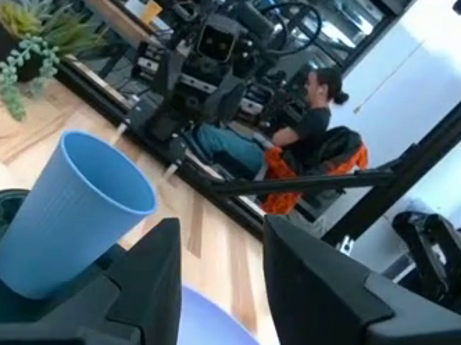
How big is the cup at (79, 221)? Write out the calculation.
Physical size ≈ 12.2 cm
Edges: (35, 298), (120, 152)
Apparent size = √((120 − 35)² + (298 − 152)²) = 169 px
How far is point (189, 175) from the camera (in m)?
0.781
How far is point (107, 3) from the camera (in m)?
2.052
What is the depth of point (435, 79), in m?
4.442
